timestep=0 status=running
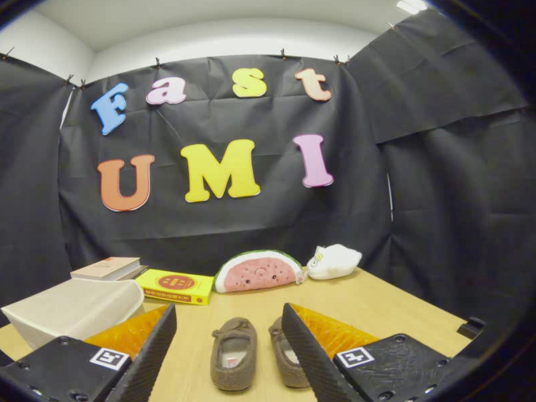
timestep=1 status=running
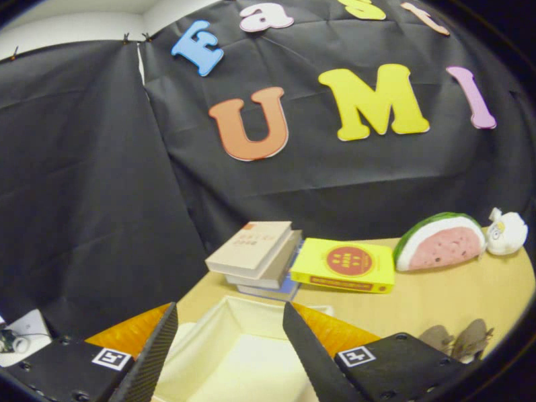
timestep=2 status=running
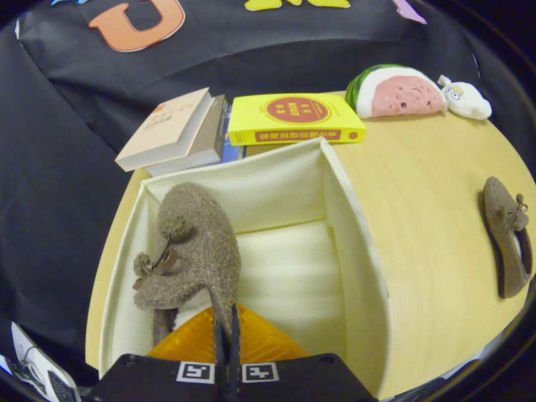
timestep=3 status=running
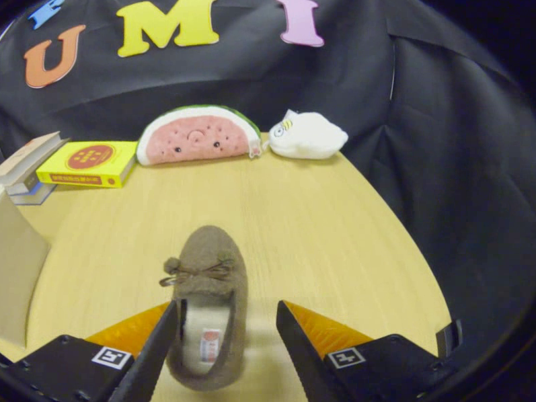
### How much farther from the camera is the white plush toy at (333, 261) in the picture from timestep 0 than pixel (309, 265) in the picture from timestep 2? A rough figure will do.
0.46 m

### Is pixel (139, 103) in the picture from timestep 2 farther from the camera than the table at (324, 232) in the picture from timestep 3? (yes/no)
Yes

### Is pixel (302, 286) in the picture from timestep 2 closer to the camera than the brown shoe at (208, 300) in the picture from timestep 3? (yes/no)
No

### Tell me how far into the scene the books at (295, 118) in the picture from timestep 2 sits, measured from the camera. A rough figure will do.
0.38 m

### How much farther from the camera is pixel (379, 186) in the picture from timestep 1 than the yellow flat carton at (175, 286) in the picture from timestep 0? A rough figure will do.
0.15 m

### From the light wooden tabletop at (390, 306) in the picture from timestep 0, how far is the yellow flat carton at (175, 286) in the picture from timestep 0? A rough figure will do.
0.64 m

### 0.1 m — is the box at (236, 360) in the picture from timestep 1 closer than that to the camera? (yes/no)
No

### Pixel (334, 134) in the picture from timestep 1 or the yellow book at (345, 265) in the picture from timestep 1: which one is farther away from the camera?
Pixel (334, 134) in the picture from timestep 1

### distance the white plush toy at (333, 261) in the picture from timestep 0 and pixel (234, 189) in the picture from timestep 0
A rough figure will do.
0.59 m

